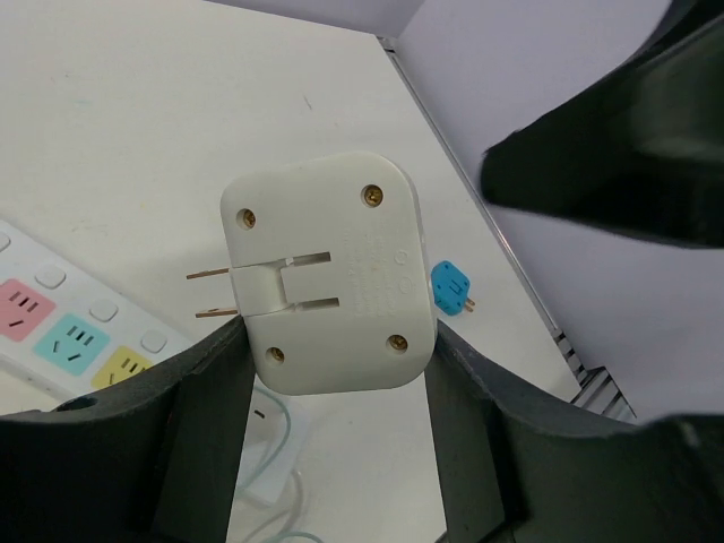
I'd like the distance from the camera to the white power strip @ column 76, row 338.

30.4 centimetres

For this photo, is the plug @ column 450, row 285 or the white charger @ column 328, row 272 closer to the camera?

the white charger

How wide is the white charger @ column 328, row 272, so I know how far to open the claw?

5.5 centimetres

